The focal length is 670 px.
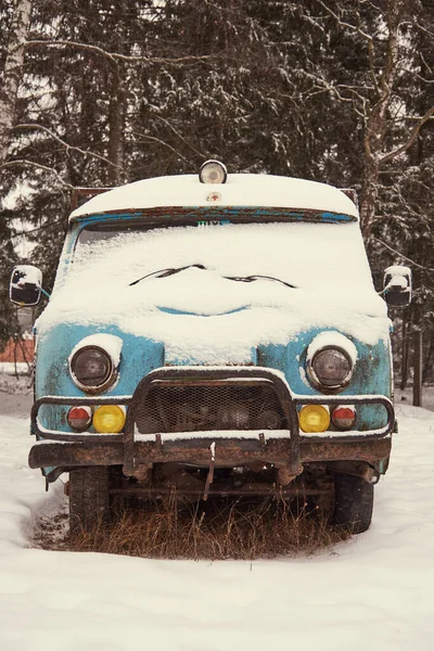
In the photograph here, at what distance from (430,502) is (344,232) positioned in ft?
7.05

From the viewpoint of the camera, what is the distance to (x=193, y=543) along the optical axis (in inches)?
151

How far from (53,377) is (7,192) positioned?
10.7 m

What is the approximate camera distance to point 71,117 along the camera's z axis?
40.9 feet

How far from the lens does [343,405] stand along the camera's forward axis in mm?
3543

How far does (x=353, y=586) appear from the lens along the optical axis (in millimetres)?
3109

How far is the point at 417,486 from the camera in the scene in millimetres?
5797

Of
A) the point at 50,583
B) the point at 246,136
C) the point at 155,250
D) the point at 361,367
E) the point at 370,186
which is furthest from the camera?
the point at 246,136

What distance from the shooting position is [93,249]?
4.62 m

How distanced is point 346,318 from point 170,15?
10.8 meters

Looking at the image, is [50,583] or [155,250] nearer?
[50,583]

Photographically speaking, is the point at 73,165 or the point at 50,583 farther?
the point at 73,165

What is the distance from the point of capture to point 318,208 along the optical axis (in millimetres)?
4672

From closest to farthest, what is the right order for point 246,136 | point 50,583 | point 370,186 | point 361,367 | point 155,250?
point 50,583
point 361,367
point 155,250
point 370,186
point 246,136

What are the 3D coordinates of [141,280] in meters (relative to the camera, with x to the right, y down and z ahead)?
(-0.48, -0.28, 4.26)

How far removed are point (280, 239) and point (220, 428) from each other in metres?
1.53

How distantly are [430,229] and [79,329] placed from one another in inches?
562

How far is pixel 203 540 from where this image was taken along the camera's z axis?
3.92m

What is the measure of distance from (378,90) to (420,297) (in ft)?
19.2

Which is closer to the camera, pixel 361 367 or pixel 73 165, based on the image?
pixel 361 367

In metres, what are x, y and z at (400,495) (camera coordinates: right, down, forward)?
(1.47, 1.36, 5.41)

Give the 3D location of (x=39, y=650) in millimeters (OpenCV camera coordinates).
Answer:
(-615, 1127, 2340)

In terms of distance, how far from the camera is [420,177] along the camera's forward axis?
52.0 feet
